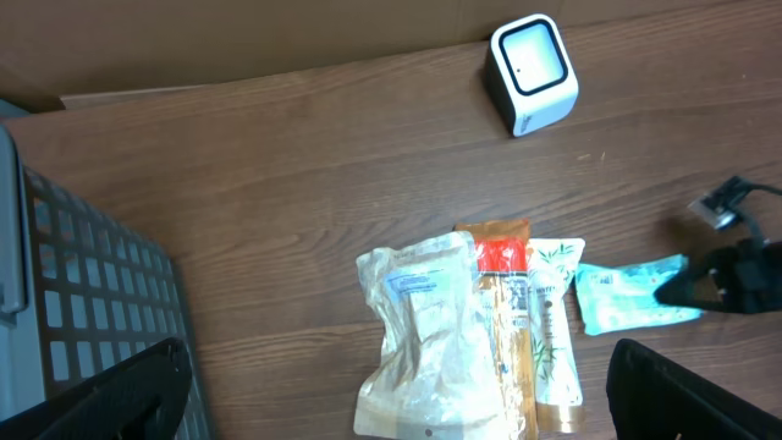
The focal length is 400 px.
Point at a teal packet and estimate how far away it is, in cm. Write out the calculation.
Position in the image: (615, 289)
Endpoints: (633, 265), (642, 327)
Apparent span = sqrt((642 - 633)^2 + (327 - 265)^2) = 63 px
True span: about 7.2 cm
Depth = focal length * true span / apparent span = 400 * 7.2 / 63 = 45.7 cm
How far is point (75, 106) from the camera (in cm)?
64.8
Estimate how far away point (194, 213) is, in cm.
54.6
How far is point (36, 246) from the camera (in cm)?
27.7
